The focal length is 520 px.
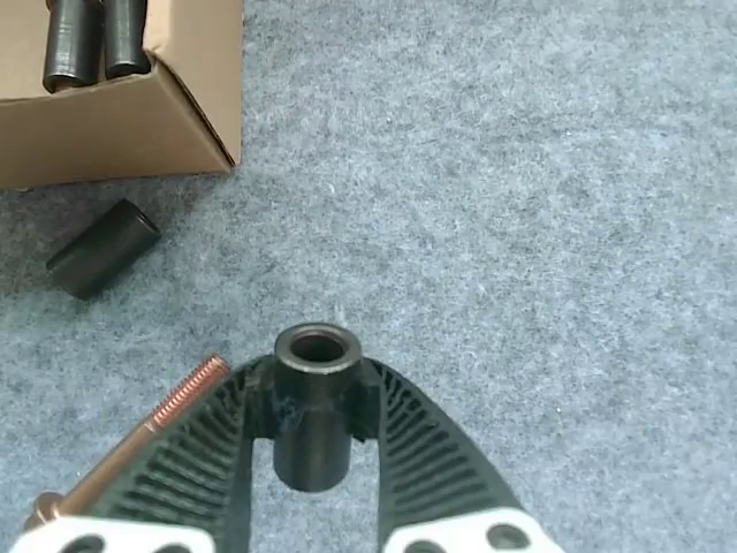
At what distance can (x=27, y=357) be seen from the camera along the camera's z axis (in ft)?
0.579

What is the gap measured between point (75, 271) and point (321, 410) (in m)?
0.107

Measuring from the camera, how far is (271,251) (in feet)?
0.590

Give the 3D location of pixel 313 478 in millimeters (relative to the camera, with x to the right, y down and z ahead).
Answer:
(-10, 46, 117)

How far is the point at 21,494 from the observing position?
165 mm

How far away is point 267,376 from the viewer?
117 mm

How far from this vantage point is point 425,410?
4.15 inches

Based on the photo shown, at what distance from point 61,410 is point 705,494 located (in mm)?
199

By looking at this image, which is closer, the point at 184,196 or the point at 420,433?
the point at 420,433

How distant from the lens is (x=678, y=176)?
0.177m

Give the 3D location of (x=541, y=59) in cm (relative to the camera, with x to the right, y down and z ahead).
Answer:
(6.6, -7.6, 19.2)

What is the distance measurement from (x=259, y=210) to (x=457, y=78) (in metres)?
0.086

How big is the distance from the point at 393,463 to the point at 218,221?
0.118 meters

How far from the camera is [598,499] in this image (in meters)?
0.155

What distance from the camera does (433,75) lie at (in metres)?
0.193

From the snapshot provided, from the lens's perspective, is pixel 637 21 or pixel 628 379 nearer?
pixel 628 379

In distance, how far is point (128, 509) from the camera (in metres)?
0.080

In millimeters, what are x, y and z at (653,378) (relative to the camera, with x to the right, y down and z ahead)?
(90, 34, 162)

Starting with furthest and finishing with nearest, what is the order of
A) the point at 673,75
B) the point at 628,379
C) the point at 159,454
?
the point at 673,75 → the point at 628,379 → the point at 159,454

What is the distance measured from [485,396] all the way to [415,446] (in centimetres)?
7.4

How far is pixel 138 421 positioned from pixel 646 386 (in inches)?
6.26

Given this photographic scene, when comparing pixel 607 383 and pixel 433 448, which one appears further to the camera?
pixel 607 383

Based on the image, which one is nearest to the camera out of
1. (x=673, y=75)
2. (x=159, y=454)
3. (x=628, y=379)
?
(x=159, y=454)
